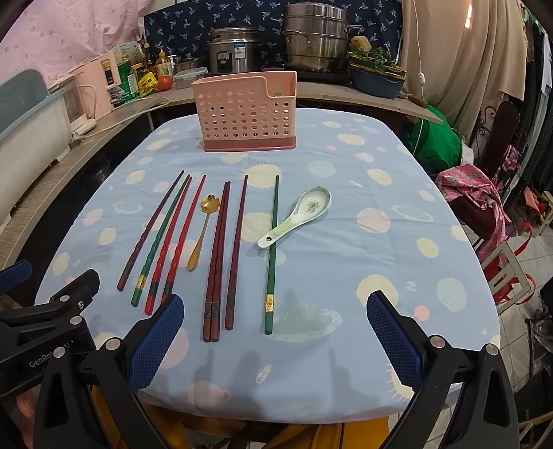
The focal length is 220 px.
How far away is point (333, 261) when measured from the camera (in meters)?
0.245

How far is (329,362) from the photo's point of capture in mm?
170

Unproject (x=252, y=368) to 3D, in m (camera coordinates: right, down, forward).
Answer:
(-0.021, 0.125, 0.168)

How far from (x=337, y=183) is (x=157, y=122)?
0.798 meters

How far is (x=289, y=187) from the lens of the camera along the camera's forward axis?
0.335m

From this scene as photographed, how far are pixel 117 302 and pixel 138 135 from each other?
2.285ft

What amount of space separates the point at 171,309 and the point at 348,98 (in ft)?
2.563

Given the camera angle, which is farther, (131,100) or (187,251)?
(131,100)

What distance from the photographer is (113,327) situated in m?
0.184

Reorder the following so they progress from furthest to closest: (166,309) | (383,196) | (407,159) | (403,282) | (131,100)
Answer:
1. (131,100)
2. (407,159)
3. (383,196)
4. (403,282)
5. (166,309)

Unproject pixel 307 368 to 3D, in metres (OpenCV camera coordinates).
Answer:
(0.027, 0.125, 0.167)

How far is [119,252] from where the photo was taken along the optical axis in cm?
25.6

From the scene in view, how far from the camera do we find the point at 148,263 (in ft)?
0.798

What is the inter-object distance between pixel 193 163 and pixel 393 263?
0.373 metres

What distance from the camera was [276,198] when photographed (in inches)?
12.40

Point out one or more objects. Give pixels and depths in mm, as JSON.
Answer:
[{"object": "ceramic spoon", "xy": [297, 215], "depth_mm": 285}, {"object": "outermost green chopstick", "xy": [273, 250], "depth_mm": 254}]

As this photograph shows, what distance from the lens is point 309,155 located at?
0.399 meters

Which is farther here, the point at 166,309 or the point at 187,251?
the point at 187,251
